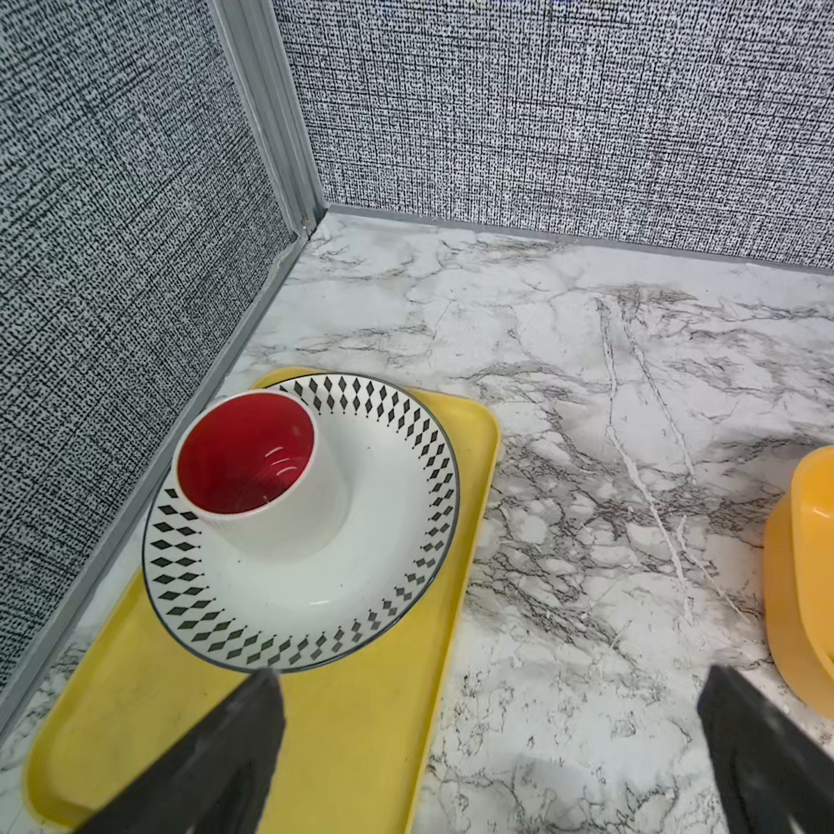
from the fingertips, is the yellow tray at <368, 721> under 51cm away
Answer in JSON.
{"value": true}
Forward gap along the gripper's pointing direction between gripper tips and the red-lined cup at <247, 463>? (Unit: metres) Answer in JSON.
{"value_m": 0.20}
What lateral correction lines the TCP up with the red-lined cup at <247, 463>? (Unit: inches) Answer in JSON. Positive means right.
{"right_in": -6}
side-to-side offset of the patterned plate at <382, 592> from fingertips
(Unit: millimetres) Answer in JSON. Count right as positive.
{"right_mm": -66}
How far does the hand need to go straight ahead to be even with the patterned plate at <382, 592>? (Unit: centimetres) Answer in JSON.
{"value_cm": 16}
